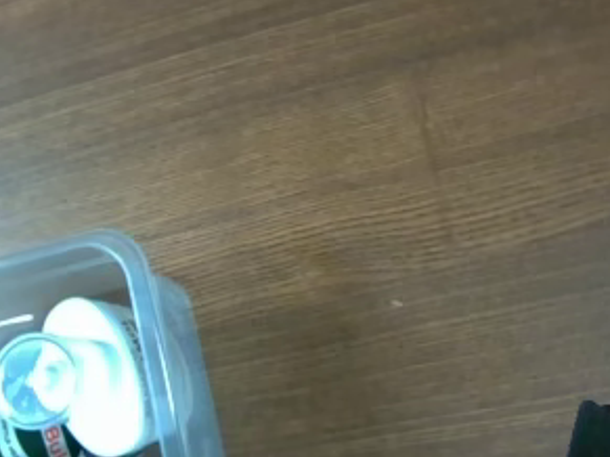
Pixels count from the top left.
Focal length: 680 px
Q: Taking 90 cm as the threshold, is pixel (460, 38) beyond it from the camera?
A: no
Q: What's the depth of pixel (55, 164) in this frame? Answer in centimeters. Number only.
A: 37.2
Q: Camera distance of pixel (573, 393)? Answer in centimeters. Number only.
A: 32.2
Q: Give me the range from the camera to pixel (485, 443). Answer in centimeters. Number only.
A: 32.4
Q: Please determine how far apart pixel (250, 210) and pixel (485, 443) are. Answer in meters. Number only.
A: 0.157
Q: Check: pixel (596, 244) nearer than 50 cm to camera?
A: yes
